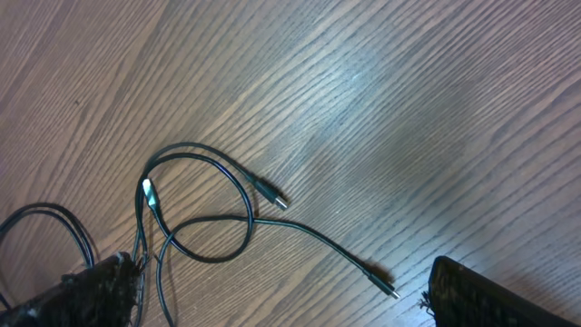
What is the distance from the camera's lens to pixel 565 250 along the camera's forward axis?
22.7 cm

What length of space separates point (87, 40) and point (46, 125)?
11.7 centimetres

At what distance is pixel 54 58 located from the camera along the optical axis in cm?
33.1

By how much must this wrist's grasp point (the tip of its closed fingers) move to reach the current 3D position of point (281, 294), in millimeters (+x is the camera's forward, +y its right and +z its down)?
(201, -6, 99)

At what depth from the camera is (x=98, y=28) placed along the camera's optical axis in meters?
0.311

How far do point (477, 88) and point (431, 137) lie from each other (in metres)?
0.050

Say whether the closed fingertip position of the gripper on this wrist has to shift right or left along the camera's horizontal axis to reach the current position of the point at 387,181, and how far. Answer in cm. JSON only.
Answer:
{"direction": "right", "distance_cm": 8.6}

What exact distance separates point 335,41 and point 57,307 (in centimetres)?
24.8

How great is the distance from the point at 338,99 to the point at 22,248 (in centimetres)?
44.8

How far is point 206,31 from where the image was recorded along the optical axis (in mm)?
280

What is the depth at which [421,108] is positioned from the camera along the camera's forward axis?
0.240 m

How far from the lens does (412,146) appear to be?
24.6cm

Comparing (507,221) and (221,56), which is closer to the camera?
(507,221)

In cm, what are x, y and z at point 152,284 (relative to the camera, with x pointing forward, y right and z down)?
(33.7, -15.7, 14.1)

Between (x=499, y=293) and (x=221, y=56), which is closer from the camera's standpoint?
(x=499, y=293)

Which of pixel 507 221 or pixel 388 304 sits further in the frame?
pixel 388 304

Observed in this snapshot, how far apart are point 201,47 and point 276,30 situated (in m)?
0.076

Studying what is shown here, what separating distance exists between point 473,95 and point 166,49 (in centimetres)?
28.1

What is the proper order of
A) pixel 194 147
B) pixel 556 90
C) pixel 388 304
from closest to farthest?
pixel 556 90 → pixel 388 304 → pixel 194 147

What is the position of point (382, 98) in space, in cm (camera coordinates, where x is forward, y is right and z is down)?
(24.7, 8.0, -5.3)

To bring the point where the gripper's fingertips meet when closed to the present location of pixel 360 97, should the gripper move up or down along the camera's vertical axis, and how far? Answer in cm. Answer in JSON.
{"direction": "up", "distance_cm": 9.0}

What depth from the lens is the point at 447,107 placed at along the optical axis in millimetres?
236

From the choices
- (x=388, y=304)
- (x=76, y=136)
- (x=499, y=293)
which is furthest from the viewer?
(x=76, y=136)

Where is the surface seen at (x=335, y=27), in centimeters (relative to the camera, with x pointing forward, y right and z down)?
(25.0, 4.0, -11.4)

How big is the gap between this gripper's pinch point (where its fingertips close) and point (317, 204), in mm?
182

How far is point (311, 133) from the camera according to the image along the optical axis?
26.7cm

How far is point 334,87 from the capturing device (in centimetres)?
25.6
